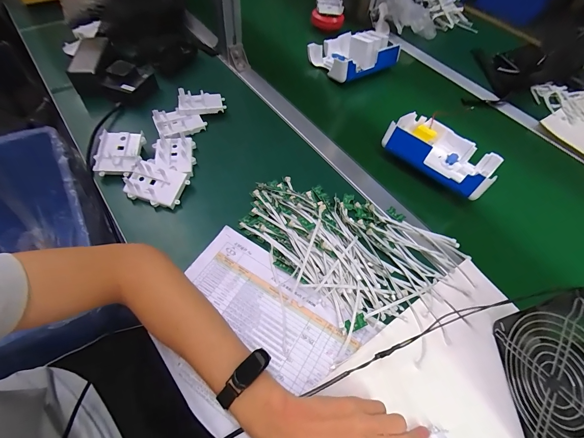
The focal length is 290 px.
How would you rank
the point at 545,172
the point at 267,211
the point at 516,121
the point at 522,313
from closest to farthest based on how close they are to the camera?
the point at 522,313, the point at 267,211, the point at 516,121, the point at 545,172

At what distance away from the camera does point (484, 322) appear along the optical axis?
1.315ft

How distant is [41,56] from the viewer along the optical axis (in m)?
0.65

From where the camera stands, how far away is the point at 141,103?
55.0cm

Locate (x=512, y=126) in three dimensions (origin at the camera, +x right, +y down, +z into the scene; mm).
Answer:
(516, -217, 687)

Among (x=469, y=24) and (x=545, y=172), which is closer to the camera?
(x=545, y=172)

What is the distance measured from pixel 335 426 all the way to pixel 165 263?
245mm

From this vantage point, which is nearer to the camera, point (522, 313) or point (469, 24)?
point (522, 313)

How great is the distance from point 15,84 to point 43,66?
0.59 m

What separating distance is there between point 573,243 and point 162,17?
122.1 centimetres

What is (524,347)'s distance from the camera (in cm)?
33.2

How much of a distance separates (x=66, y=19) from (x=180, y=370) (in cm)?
85.6

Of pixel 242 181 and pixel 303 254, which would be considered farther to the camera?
pixel 242 181

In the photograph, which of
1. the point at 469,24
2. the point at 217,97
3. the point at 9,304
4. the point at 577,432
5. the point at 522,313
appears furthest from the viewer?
the point at 469,24

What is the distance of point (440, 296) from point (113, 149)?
0.54m

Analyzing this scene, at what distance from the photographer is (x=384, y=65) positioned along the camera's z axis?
677 mm

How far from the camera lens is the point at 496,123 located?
0.69 metres

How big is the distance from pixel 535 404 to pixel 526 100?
65.2 cm

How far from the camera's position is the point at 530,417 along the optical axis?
31.4 centimetres

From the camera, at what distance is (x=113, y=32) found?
2.131ft

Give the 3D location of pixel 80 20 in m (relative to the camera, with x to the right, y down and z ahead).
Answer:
(-0.509, -0.479, 0.708)

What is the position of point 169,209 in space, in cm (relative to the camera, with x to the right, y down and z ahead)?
(-18.6, -1.5, 44.8)

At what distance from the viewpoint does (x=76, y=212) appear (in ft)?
2.00
